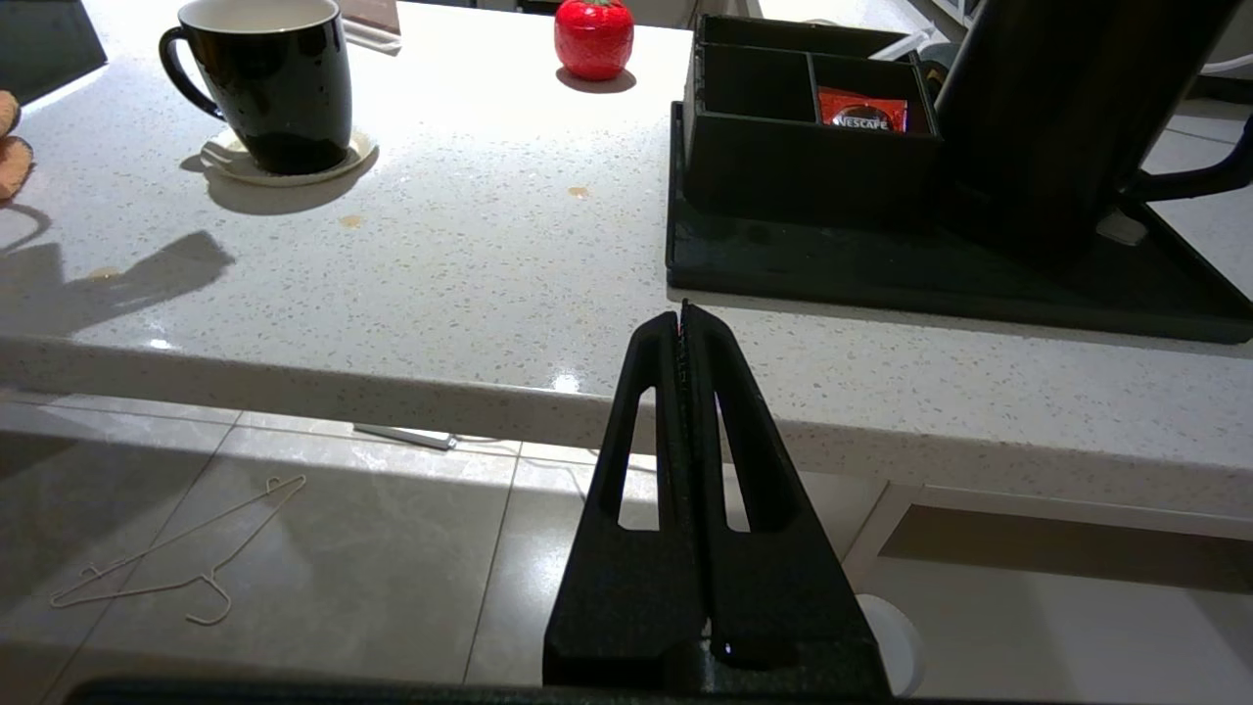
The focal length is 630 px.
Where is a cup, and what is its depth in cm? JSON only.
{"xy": [267, 42], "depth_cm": 36.4}
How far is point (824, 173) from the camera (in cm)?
41.0
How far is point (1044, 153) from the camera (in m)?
0.385
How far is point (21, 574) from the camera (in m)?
1.091
